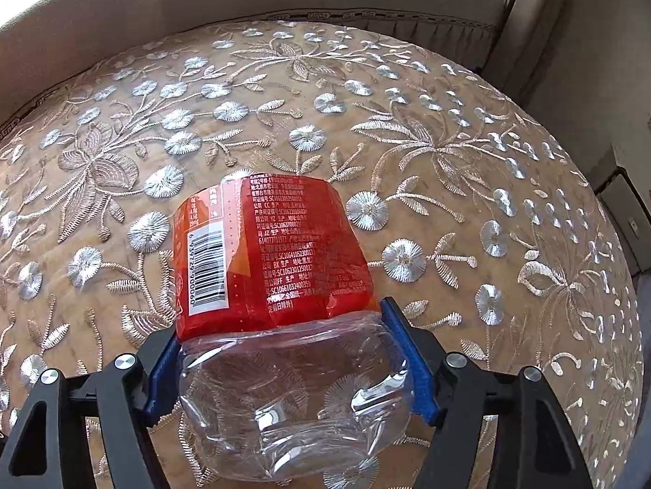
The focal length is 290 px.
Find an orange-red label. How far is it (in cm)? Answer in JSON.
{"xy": [268, 262], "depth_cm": 9.8}
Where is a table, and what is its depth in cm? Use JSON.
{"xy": [197, 112], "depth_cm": 20.0}
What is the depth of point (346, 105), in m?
0.21
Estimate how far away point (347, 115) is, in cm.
20.6
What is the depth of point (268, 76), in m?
0.23
